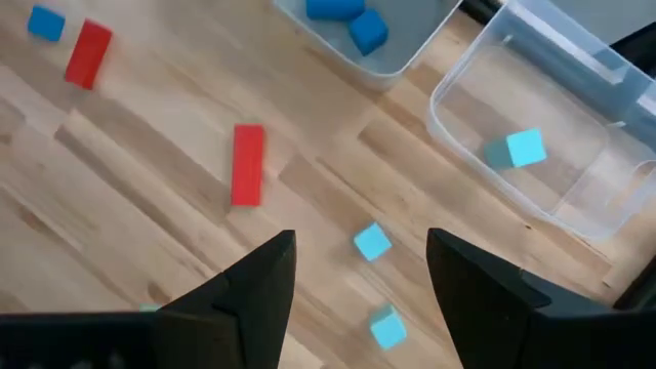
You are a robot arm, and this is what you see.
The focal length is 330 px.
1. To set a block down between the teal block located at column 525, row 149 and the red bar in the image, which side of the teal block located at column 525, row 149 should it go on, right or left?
left
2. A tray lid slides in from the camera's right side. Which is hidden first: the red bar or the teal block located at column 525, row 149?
the teal block
